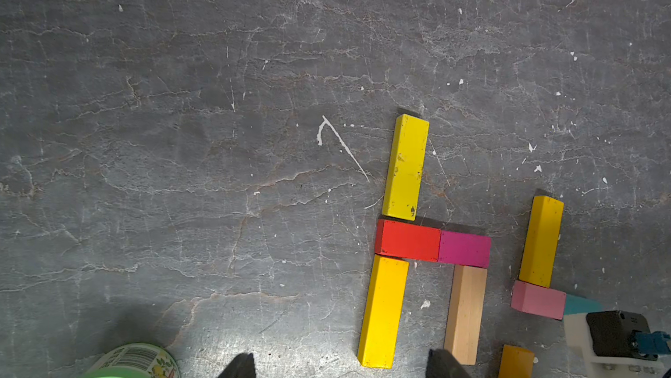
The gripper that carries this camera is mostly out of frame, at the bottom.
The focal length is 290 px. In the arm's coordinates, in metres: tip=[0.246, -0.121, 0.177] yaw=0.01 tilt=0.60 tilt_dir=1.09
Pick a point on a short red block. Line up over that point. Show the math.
Short red block: pixel (408, 241)
Going straight down, the gripper lands at: (282, 281)
Gap right in the picture ≈ 0.111 m
Gap up in the picture ≈ 0.031 m
Picture right, in the arm's axes = (cos(yaw), sin(yaw)) = (cos(0.01), sin(0.01)) = (1.000, 0.010)
Picture up, in the arm's axes = (-sin(yaw), cos(yaw)) = (-0.010, 1.000)
Move = gap right * picture right + gap up * picture up = 0.111 * (1.000, 0.010) + 0.031 * (-0.010, 1.000) = (0.111, 0.032) m
Goal = tip + move = (0.246, -0.121) + (0.111, 0.032) = (0.357, -0.089) m
Length of the move = sqrt(0.111^2 + 0.032^2) = 0.116 m
Lined up before the move (within 0.02 m)? 0.116 >= 0.02, so no
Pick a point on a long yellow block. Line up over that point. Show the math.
Long yellow block: pixel (382, 316)
Going straight down, the gripper lands at: (282, 281)
Gap right in the picture ≈ 0.087 m
Gap up in the picture ≈ -0.031 m
Picture right, in the arm's axes = (cos(yaw), sin(yaw)) = (cos(0.01), sin(0.01)) = (1.000, 0.010)
Picture up, in the arm's axes = (-sin(yaw), cos(yaw)) = (-0.010, 1.000)
Move = gap right * picture right + gap up * picture up = 0.087 * (1.000, 0.010) + (-0.031) * (-0.010, 1.000) = (0.087, -0.030) m
Goal = tip + move = (0.246, -0.121) + (0.087, -0.030) = (0.333, -0.151) m
Length of the move = sqrt(0.087^2 + (-0.030)^2) = 0.092 m
Lined up before the move (within 0.02 m)? 0.092 >= 0.02, so no
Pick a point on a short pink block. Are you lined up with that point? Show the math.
Short pink block: pixel (534, 300)
Going straight down, the gripper lands at: (282, 281)
Gap right in the picture ≈ 0.262 m
Gap up in the picture ≈ -0.031 m
Picture right, in the arm's axes = (cos(yaw), sin(yaw)) = (cos(0.01), sin(0.01)) = (1.000, 0.010)
Picture up, in the arm's axes = (-sin(yaw), cos(yaw)) = (-0.010, 1.000)
Move = gap right * picture right + gap up * picture up = 0.262 * (1.000, 0.010) + (-0.031) * (-0.010, 1.000) = (0.262, -0.028) m
Goal = tip + move = (0.246, -0.121) + (0.262, -0.028) = (0.508, -0.149) m
Length of the move = sqrt(0.262^2 + (-0.028)^2) = 0.263 m
Lined up (within 0.02 m)? 0.263 >= 0.02, so no
